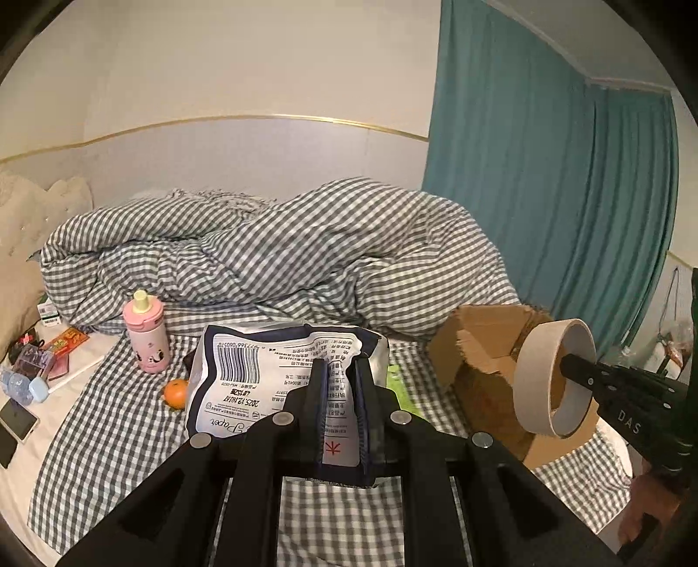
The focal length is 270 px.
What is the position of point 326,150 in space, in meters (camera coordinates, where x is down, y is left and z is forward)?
(-0.723, 0.058, 1.175)

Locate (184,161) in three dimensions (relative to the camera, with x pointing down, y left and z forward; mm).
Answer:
(-702, 791, 1082)

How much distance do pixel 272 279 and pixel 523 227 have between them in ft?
6.184

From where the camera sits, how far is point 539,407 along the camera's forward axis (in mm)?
113

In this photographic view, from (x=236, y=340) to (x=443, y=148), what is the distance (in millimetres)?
1551

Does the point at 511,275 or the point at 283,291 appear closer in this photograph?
the point at 283,291

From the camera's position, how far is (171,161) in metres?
1.066

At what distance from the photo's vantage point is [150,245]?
19.47 inches

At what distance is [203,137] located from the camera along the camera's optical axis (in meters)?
1.042

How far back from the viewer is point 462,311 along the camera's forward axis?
47.8 cm

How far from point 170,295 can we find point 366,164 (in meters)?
1.109

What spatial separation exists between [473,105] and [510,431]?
1650mm

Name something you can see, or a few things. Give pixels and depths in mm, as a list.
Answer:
- pouch (271,371): 128 mm

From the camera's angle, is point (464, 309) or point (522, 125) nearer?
point (464, 309)

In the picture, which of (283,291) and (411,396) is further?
(283,291)

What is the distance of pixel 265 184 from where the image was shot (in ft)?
3.990

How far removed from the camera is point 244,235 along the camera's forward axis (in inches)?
18.49

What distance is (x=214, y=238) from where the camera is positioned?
502mm
